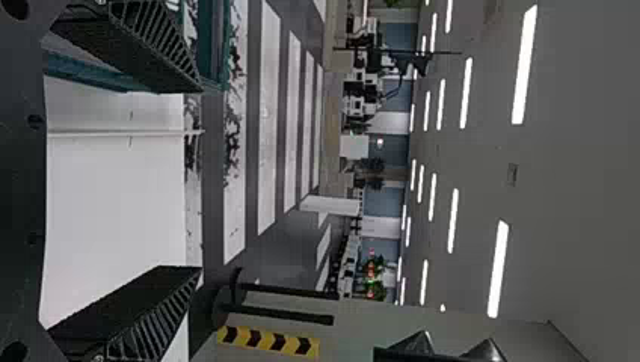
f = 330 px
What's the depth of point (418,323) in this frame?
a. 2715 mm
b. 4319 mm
a

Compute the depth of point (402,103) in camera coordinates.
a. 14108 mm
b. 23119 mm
a

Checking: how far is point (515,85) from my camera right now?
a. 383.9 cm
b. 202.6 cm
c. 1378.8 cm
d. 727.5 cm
a

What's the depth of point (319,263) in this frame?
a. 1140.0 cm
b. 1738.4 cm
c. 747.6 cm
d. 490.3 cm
c

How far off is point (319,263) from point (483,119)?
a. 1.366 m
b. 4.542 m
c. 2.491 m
b

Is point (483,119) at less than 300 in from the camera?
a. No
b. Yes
b

